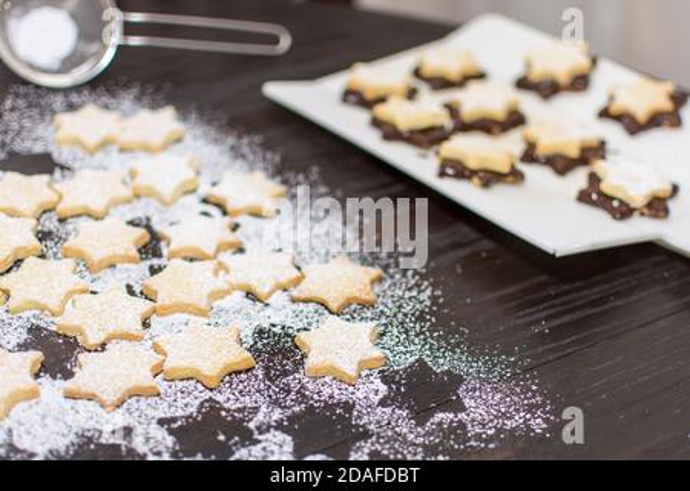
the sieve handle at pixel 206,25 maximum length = 0.131m.
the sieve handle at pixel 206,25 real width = 0.022m.
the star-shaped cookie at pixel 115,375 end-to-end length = 0.047m.
